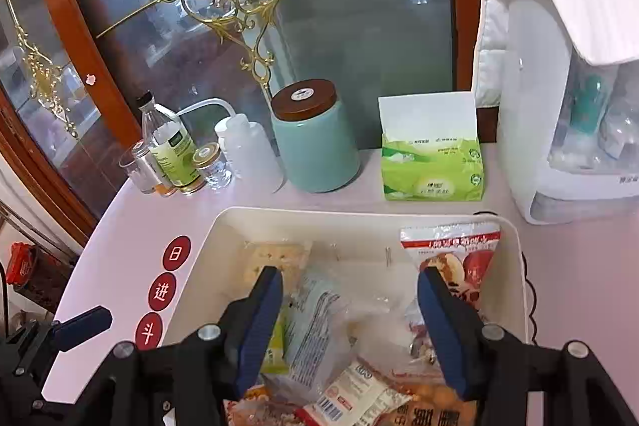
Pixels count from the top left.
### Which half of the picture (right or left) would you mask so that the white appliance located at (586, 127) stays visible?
Left.

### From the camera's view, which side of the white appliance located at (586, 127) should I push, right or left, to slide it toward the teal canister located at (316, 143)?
Right.

